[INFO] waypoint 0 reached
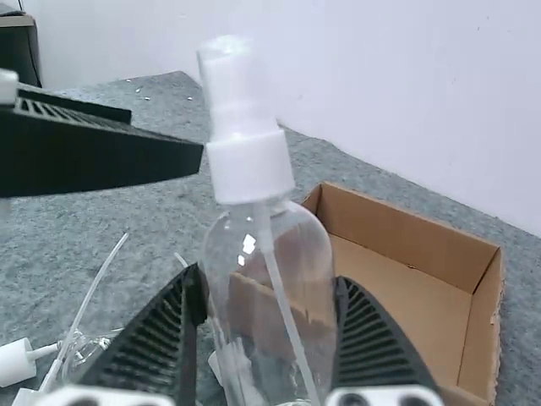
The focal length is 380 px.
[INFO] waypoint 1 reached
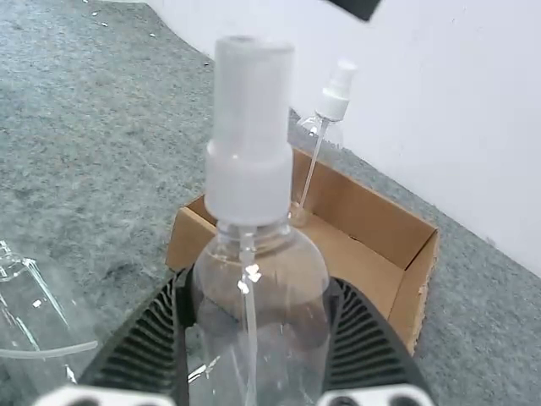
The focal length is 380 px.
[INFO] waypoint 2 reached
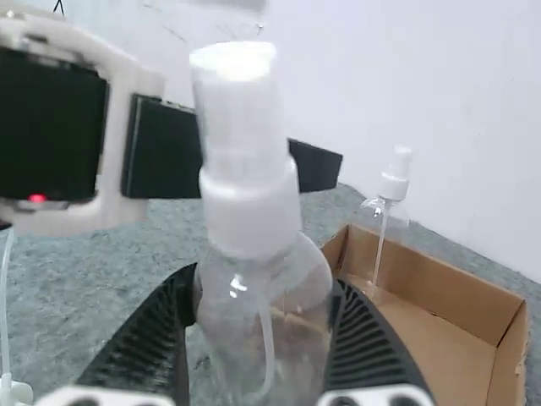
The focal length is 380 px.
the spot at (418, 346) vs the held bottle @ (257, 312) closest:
the held bottle @ (257, 312)
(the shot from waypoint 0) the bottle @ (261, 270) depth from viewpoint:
11 cm
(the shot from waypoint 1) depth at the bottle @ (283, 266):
11 cm
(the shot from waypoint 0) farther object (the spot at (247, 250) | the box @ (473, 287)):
the box @ (473, 287)
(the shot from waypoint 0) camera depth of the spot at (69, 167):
12 cm
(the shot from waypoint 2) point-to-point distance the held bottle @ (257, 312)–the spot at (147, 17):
107 cm
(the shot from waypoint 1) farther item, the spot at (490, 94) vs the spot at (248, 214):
the spot at (490, 94)
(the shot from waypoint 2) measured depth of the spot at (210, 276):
11 cm
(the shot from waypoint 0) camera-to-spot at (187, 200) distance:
40 cm
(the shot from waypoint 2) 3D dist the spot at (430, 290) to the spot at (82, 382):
40 cm
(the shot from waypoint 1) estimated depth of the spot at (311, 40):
53 cm
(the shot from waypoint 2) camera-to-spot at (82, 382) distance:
8 cm
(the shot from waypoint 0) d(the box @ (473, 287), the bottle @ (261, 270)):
30 cm
